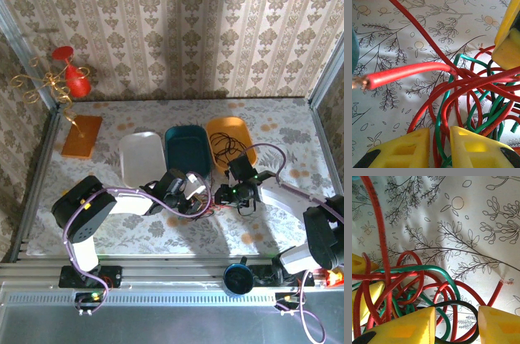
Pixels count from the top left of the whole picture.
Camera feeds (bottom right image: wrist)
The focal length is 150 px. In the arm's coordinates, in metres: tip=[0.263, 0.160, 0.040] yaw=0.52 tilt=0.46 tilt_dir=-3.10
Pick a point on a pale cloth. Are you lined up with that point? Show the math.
Pale cloth: pixel (517, 220)
Spot straight below the gripper: (464, 303)
Offset right in the picture ≈ 0.030 m
Offset up in the picture ≈ 0.054 m
Picture right, in the arm's axes = (cos(yaw), sin(yaw)) = (cos(0.52), sin(0.52)) = (0.868, 0.497)
Picture up, in the arm's axes = (-sin(yaw), cos(yaw)) = (-0.497, 0.868)
Move = offset right × picture right + offset up × picture up = 0.030 × (0.868, 0.497) + 0.054 × (-0.497, 0.868) = (-0.001, 0.062) m
Goal = tip + move = (0.263, 0.160) + (-0.001, 0.062) = (0.262, 0.222) m
Length of the move = √((-0.001)² + 0.062²) = 0.062 m
Lined up (within 0.02 m)? 0.062 ≥ 0.02, so no
